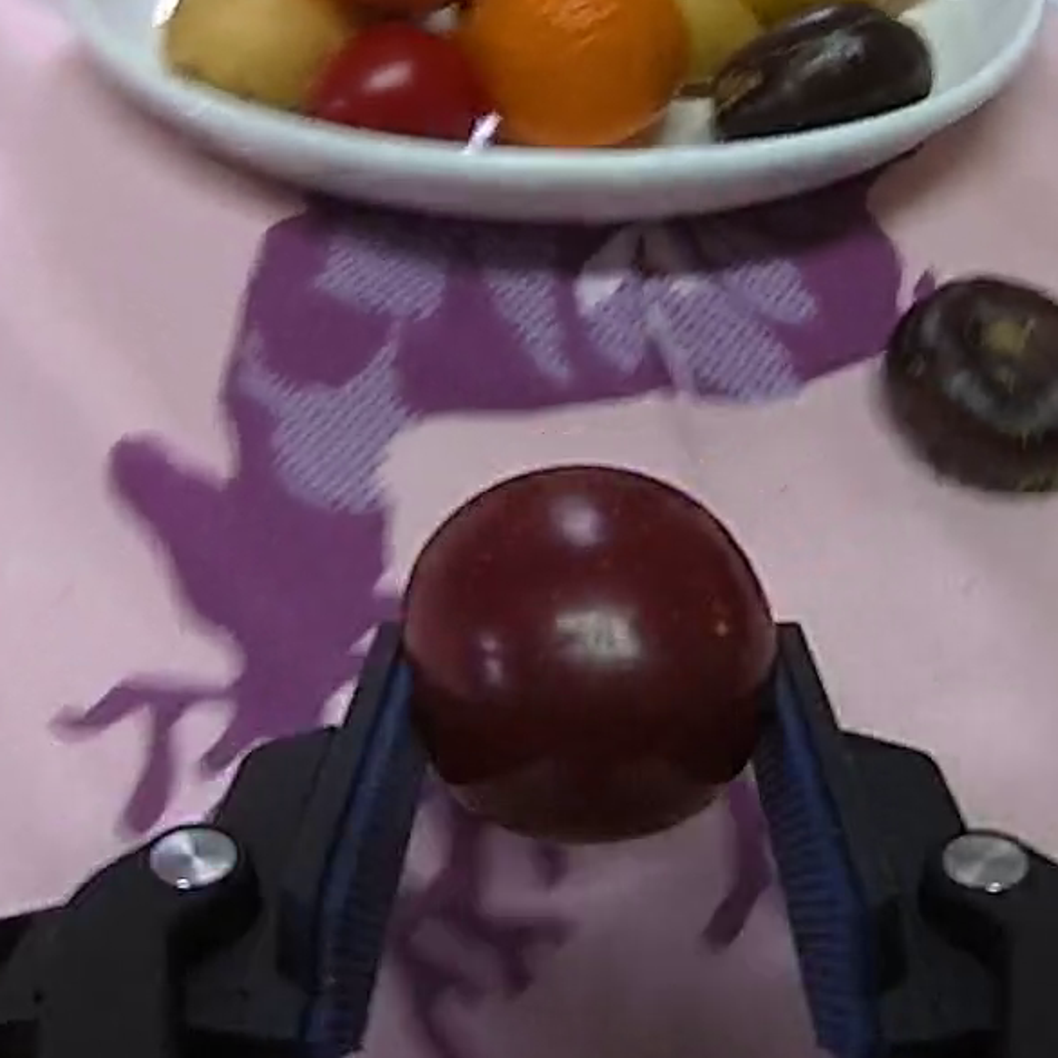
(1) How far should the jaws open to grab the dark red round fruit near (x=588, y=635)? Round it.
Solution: Looks like 4 cm.
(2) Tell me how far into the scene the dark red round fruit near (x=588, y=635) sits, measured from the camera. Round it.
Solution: I'd estimate 10 cm.
